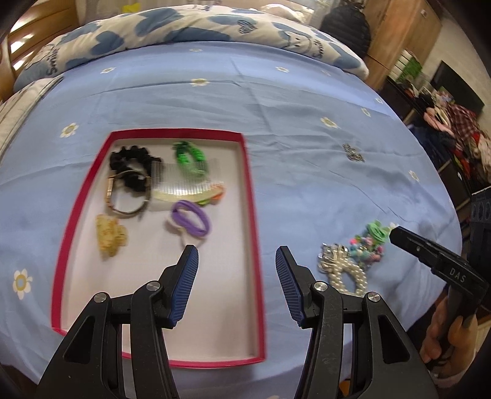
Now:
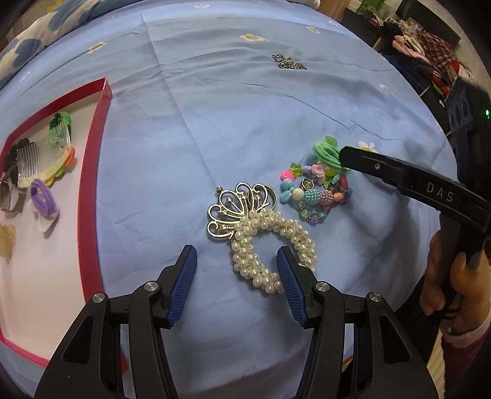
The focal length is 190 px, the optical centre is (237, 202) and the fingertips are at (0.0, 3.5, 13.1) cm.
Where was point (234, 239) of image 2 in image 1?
[331, 273]
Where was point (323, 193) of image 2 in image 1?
[371, 254]
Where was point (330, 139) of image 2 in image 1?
[377, 222]
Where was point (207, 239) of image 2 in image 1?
[317, 271]
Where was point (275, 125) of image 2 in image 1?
[348, 208]
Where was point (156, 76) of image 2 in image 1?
[272, 145]
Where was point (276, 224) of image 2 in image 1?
[350, 268]
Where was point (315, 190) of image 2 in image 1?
[367, 251]
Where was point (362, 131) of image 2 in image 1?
[393, 215]
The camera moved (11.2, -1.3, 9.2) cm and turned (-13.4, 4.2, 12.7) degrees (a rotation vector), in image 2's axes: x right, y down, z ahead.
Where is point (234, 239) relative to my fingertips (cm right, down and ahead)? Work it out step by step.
In image 1: (331, 273)
Lens distortion: too large to triangulate
Estimated depth ≈ 12.6 cm
Right of the camera = (x − centre x) × depth / focal length = (234 − 237) × 12.6 / 190 = -0.2 cm
Down from the camera = (y − centre y) × depth / focal length = (239 − 202) × 12.6 / 190 = 2.5 cm
Offset = (right, down, depth) − fingertips = (-0.2, 2.5, 12.6) − (0.0, 3.5, 13.1) = (-0.2, -1.0, -0.5) cm
Between the fingers? maybe
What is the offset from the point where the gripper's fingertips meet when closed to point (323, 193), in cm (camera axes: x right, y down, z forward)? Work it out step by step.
In image 1: (371, 254)
Lens distortion: too large to triangulate
Estimated depth ≈ 14.3 cm
Right of the camera ≈ 7.0 cm
Down from the camera ≈ -0.7 cm
Offset = (right, down, depth) − fingertips = (7.0, -0.7, 14.3) − (0.0, 3.5, 13.1) = (7.0, -4.2, 1.2) cm
Between the fingers? no
